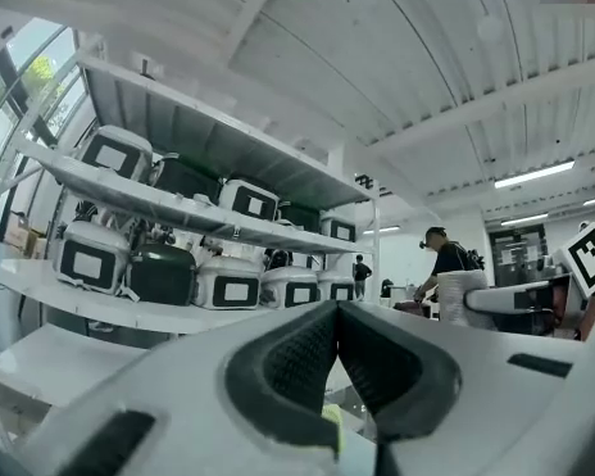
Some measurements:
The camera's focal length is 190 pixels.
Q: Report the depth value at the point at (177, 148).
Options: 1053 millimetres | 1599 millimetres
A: 1053 millimetres
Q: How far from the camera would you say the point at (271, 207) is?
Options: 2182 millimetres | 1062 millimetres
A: 1062 millimetres
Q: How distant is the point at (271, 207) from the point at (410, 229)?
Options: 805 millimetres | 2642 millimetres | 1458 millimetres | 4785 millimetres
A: 4785 millimetres
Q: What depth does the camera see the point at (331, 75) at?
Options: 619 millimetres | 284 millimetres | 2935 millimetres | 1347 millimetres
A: 1347 millimetres
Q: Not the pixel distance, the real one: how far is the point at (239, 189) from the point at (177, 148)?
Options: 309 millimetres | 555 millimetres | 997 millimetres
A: 555 millimetres
